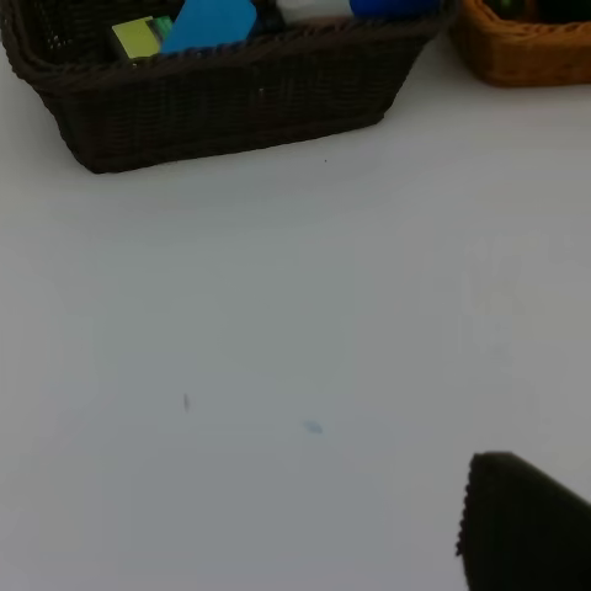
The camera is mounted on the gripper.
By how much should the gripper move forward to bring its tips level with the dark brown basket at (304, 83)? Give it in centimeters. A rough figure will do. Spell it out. Forty-one centimetres.
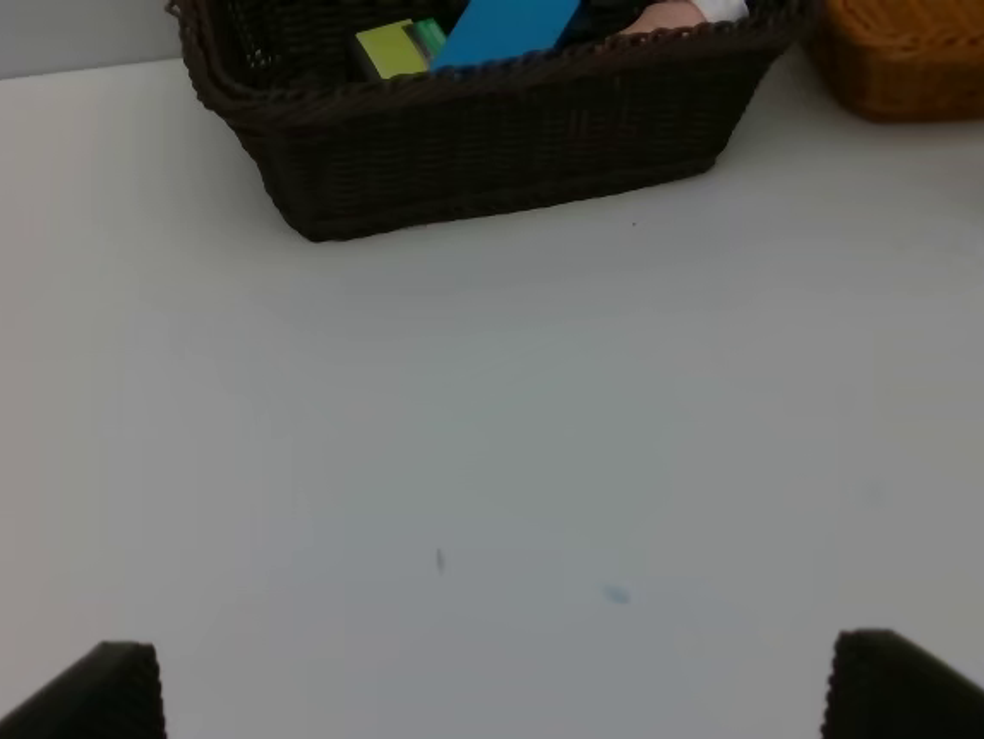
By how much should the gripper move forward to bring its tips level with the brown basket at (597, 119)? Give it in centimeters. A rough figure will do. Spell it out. Forty-one centimetres.
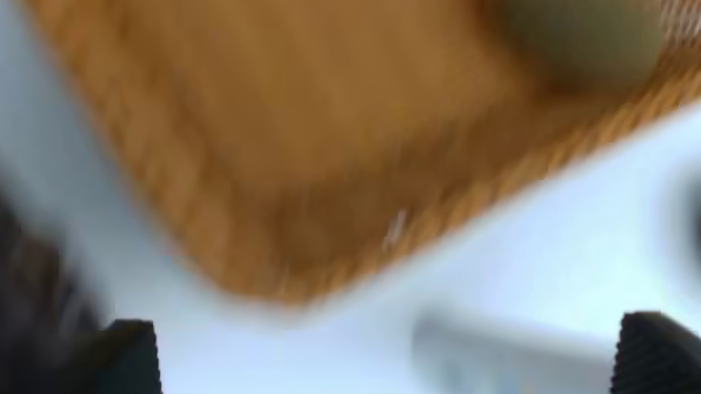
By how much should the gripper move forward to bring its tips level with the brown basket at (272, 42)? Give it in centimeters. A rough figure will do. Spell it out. Twenty-three centimetres.
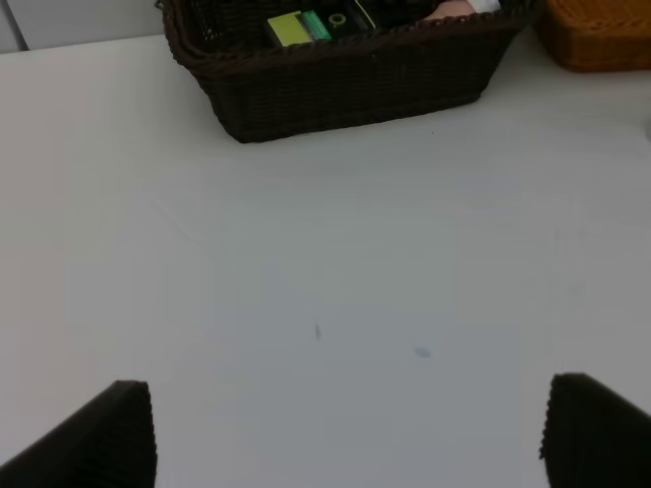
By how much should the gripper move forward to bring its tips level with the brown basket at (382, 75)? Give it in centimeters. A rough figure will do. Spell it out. Forty centimetres.
